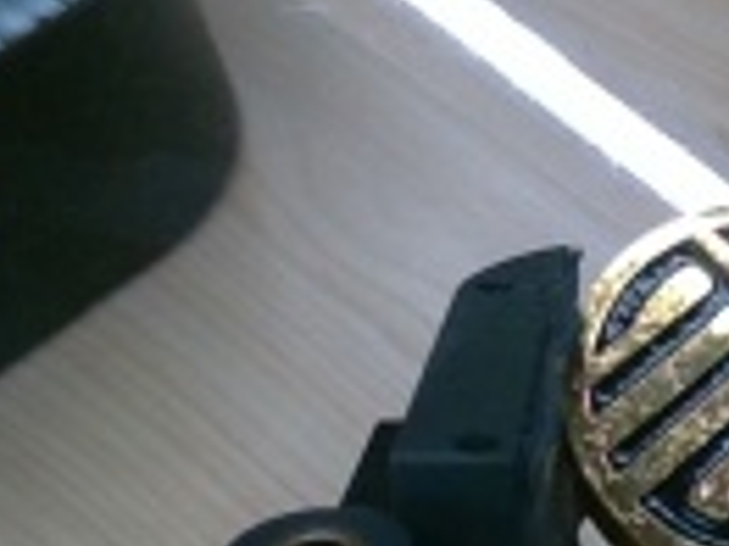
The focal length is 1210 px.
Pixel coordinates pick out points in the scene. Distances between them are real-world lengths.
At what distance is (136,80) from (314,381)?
0.212 ft

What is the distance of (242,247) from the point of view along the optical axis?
0.866ft

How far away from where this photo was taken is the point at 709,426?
0.286 ft

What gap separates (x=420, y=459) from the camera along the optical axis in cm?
7.4

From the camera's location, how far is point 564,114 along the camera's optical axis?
0.270 metres

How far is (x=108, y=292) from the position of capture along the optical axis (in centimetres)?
26.2

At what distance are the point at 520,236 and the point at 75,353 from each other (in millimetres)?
90

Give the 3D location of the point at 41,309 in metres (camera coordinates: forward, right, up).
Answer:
(0.253, -0.059, -0.007)

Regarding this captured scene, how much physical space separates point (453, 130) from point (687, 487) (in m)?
0.193

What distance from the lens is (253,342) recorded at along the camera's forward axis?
0.249 meters

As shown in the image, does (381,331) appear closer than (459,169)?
Yes

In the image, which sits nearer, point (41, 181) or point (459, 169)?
point (41, 181)

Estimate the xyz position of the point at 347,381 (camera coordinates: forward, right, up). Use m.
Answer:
(0.239, -0.002, -0.021)

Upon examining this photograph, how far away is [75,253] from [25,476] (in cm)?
4.2

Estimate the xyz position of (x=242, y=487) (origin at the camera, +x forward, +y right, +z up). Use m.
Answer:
(0.231, -0.021, -0.039)

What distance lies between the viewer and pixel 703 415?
0.288ft

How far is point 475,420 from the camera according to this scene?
78 mm

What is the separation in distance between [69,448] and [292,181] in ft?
0.234

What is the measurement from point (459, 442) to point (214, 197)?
200 mm

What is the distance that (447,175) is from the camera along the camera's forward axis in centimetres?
26.5
